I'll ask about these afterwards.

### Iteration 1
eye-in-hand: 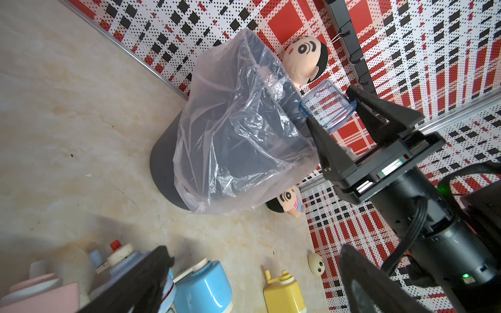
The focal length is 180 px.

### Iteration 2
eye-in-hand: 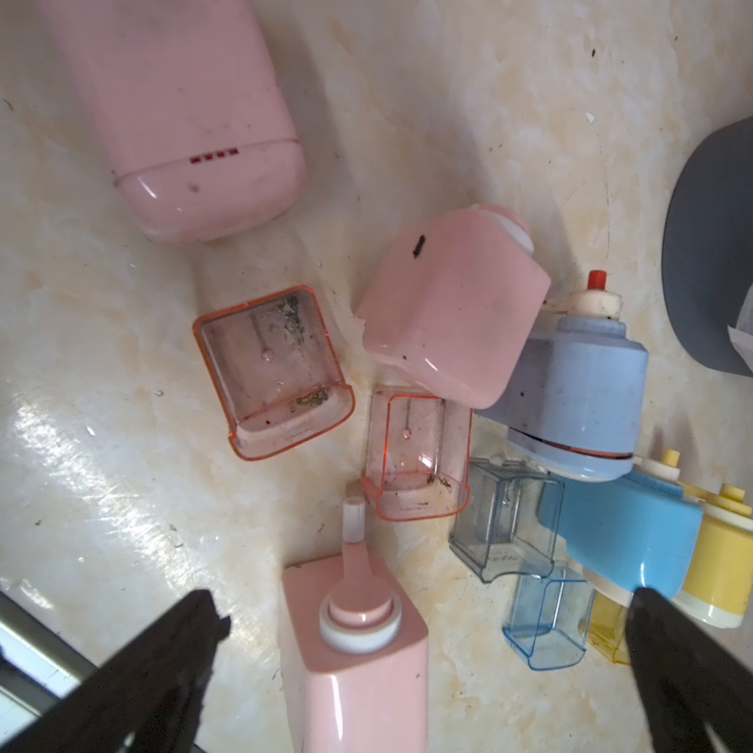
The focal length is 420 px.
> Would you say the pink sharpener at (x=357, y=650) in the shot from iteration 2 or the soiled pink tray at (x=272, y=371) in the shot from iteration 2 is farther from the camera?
It's the soiled pink tray.
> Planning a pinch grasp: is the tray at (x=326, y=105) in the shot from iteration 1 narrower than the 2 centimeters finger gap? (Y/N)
N
